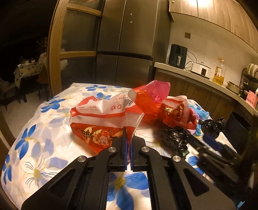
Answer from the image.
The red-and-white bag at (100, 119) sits 14.2 cm from the camera.
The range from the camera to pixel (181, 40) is 105.5 cm.
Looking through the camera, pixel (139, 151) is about 7.7 cm away.
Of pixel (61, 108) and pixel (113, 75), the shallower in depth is pixel (61, 108).
